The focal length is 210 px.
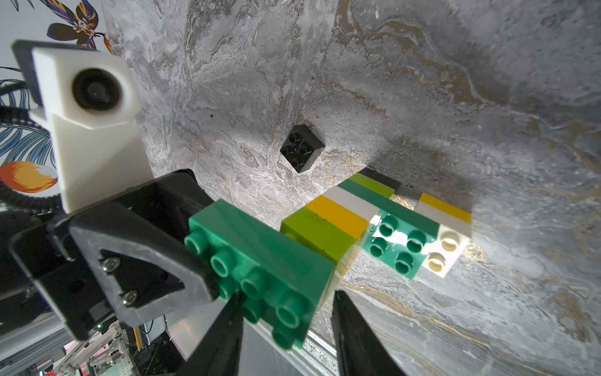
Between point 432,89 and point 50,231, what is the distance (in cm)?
25.0

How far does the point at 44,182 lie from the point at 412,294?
804 millimetres

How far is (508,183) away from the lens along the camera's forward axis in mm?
132

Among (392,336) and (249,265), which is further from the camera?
(392,336)

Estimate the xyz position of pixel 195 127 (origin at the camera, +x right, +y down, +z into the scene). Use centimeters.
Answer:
(-15.9, -8.6, 34.9)

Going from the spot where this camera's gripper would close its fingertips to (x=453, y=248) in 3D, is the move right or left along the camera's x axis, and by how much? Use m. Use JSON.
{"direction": "right", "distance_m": 0.095}

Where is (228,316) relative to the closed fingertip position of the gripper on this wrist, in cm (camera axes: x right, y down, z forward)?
(-2.4, -0.5, -1.8)

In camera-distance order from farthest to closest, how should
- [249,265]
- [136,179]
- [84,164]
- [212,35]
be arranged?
1. [212,35]
2. [136,179]
3. [84,164]
4. [249,265]

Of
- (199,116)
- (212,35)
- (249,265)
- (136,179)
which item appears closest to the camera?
(249,265)

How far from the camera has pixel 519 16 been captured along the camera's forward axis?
11.5 centimetres

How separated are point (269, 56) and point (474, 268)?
0.253m

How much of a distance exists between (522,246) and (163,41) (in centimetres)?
49.1

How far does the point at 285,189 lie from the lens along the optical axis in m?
0.255

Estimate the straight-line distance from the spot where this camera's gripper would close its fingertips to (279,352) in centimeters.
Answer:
32.5

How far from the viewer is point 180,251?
0.319 feet

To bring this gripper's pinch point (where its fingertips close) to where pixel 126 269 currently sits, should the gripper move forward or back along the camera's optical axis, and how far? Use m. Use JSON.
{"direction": "forward", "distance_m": 0.025}

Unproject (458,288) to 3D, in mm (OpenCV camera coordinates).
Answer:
(131, 76, 163)

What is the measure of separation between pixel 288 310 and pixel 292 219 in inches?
1.68

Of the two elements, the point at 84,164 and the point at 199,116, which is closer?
the point at 84,164

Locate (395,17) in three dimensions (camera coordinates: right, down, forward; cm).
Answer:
(7.4, -11.0, 14.9)

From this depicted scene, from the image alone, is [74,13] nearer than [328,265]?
No

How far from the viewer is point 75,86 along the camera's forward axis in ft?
0.354

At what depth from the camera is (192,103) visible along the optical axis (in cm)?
33.5

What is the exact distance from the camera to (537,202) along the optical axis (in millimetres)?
127

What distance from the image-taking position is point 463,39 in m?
0.131

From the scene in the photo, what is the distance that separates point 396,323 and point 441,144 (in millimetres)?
161

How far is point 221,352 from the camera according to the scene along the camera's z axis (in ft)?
0.213
